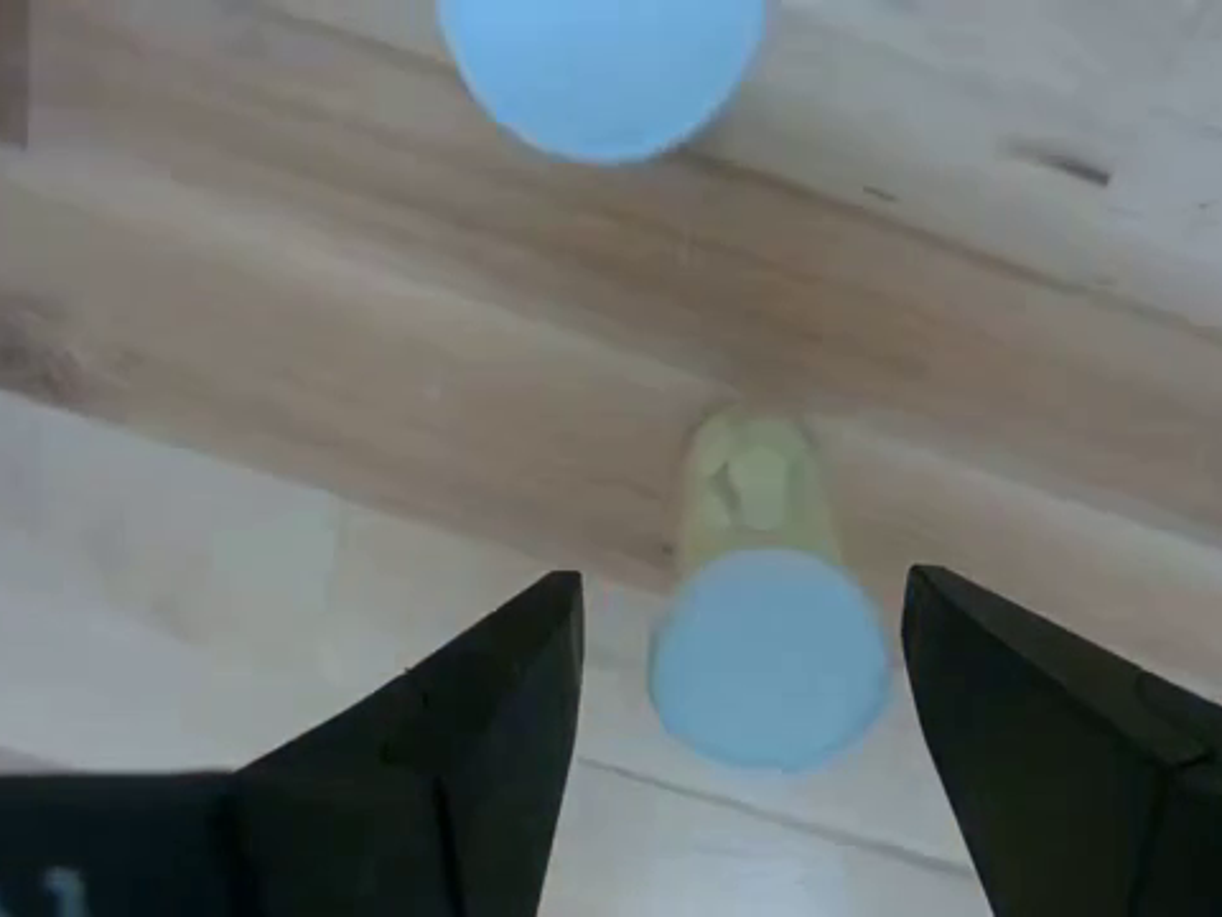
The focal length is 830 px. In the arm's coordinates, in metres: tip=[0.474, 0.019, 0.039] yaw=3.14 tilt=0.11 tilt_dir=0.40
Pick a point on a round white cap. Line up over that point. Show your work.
Round white cap: pixel (765, 635)
Going straight down, the gripper lands at: (752, 607)
Error right in the picture ≈ 0.001 m
Error up in the picture ≈ 0.011 m, after correcting for the viewing angle (in raw pixels, the point is below the landing spot)
Picture right, in the arm's axes = (cos(yaw), sin(yaw)) = (cos(3.14), sin(3.14)) = (-1.000, 0.002)
Picture up, in the arm's axes = (-sin(yaw), cos(yaw)) = (-0.002, -1.000)
Move = error right × picture right + error up × picture up = 0.001 × (-1.000, 0.002) + 0.011 × (-0.002, -1.000) = (-0.001, -0.011) m
Target = tip + move = (0.474, 0.019) + (-0.001, -0.011) = (0.473, 0.008) m
Length of the move = √((-0.001)² + (-0.011)²) = 0.011 m
Lined up before moving (within 0.02 m)? 0.011 < 0.02, so yes
